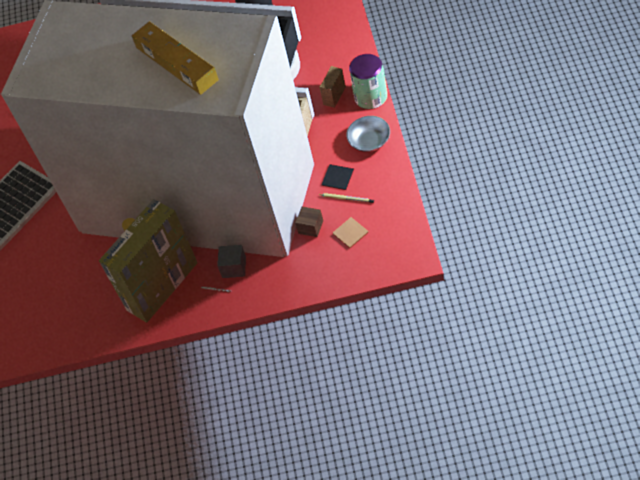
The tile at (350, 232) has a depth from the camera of 250 cm.
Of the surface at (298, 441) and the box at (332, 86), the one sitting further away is the surface at (298, 441).
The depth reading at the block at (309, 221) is 248 cm.
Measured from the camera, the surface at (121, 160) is 232 cm away.
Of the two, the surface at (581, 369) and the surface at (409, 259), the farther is the surface at (581, 369).
